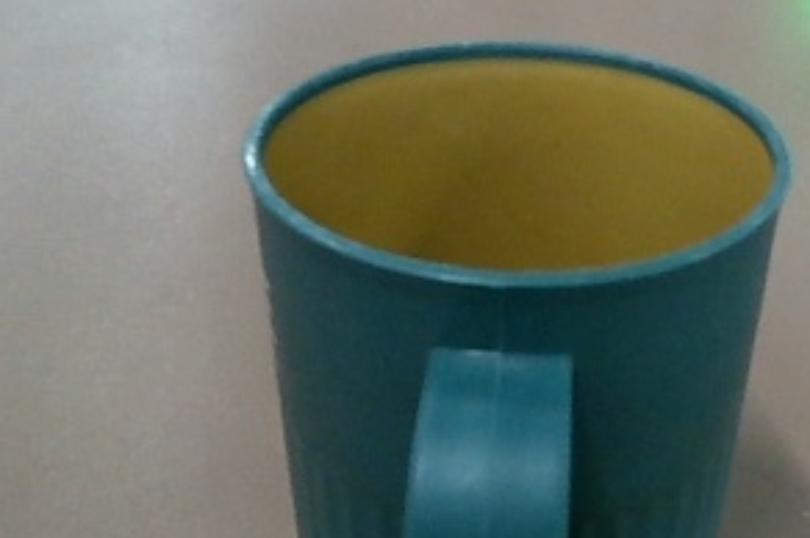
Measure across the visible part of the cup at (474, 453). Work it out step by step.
Real size ≈ 7.1 cm
Edges: (293, 479), (738, 416)
Size in the image = √((738 − 293)² + (479 − 416)²) = 449 px
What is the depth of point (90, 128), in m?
0.37
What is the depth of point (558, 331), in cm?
14.0
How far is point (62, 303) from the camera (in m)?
0.28
